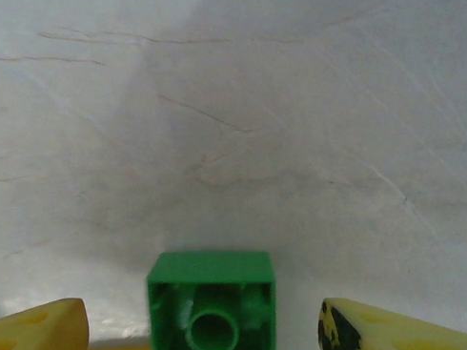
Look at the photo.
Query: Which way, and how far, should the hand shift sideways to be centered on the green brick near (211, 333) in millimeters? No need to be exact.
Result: 2 millimetres right
